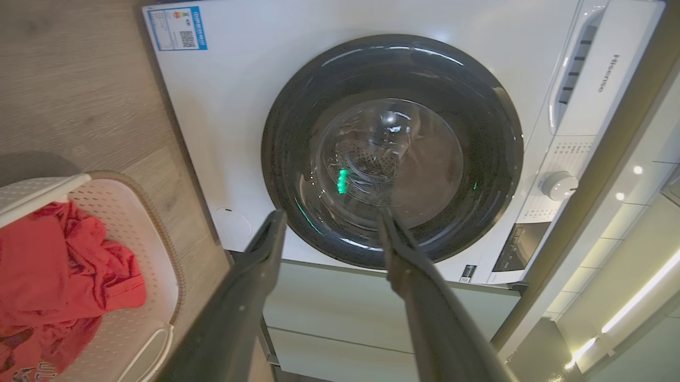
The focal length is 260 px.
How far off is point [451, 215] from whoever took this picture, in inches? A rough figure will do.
21
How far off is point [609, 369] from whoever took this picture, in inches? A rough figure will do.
35
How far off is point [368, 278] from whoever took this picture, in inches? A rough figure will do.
29
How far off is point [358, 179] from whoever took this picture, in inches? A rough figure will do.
22
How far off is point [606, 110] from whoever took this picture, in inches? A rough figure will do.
15
